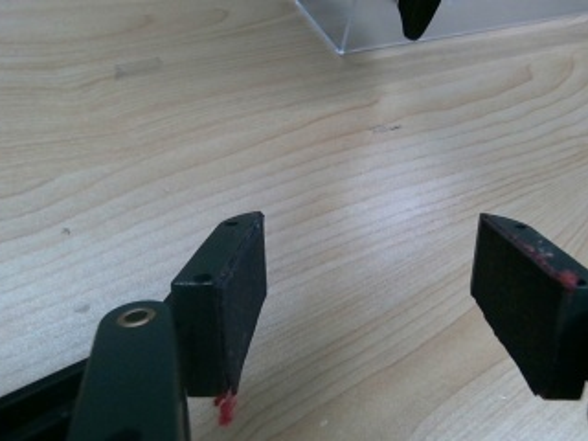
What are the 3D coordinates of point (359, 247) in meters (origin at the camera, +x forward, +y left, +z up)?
(0.166, -0.028, -0.011)

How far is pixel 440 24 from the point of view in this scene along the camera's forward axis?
0.252 meters

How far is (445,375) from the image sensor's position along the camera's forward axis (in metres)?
0.141

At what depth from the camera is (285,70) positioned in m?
0.218

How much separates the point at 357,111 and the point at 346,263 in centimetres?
9.1

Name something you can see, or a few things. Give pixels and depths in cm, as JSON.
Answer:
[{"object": "sheet", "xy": [348, 32], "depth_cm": 22.1}]

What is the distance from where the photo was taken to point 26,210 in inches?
6.04

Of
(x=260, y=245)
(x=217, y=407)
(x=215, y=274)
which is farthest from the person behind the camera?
(x=217, y=407)

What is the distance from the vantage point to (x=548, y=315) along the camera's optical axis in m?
0.069

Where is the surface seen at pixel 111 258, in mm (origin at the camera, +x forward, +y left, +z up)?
(148, 65, -13)

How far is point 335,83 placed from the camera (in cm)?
21.9

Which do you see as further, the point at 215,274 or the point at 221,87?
the point at 221,87

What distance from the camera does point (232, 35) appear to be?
0.745 feet

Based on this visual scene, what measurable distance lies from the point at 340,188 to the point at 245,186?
0.139ft

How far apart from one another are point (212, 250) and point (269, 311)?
68 mm

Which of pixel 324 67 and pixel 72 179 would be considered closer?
pixel 72 179

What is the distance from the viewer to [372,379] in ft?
0.452

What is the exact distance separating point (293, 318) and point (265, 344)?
0.013m
